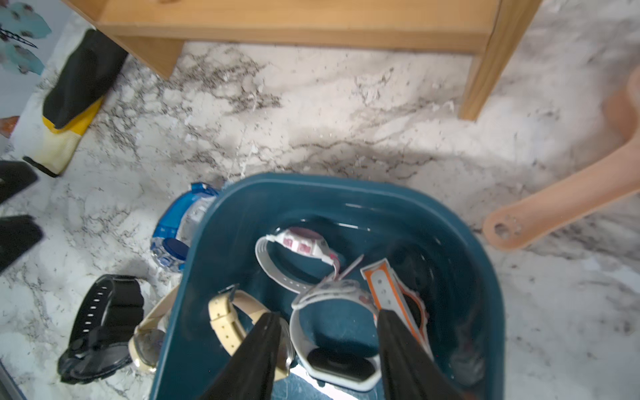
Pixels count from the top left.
Hit the black watch @ (110, 314) sideways toward the farthest side edge of the frame. Which way is that, right or left?

right

To slide the black watch @ (110, 314) to the nearest side edge of the photo, which way should it move, left or right?

left

